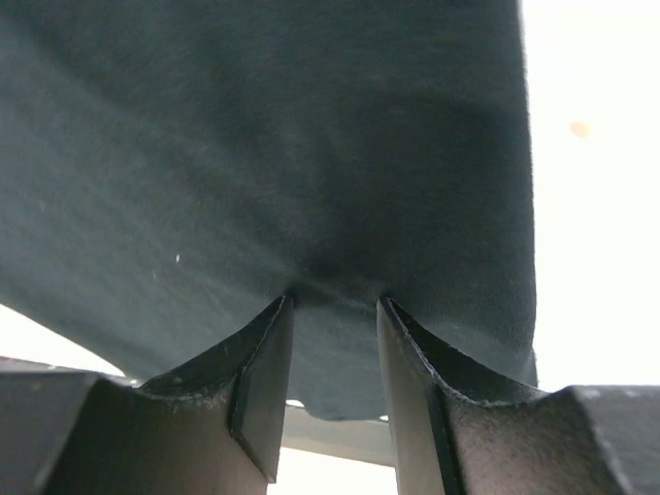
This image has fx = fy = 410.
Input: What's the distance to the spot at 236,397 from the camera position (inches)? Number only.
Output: 2.7
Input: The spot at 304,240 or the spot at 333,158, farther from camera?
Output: spot at 304,240
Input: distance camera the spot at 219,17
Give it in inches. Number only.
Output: 3.1
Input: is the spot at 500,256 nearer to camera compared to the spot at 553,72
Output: nope
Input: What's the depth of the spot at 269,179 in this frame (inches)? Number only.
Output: 4.2
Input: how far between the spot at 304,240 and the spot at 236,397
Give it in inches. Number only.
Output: 2.4
